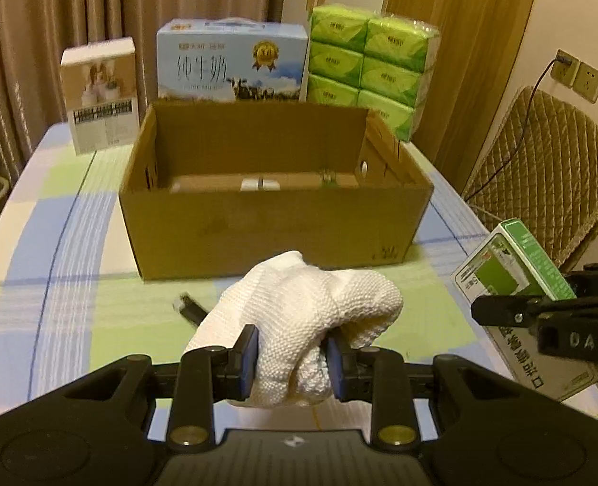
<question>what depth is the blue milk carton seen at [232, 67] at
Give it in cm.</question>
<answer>58.2 centimetres</answer>
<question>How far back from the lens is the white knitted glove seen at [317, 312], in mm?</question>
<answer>134 millimetres</answer>
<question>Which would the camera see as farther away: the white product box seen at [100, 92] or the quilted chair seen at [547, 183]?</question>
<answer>the quilted chair</answer>
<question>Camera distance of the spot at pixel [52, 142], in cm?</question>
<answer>58.1 centimetres</answer>
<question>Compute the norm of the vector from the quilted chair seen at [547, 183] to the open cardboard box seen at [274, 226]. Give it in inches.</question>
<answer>32.1 inches</answer>
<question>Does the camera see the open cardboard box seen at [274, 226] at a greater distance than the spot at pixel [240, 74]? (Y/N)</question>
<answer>N</answer>
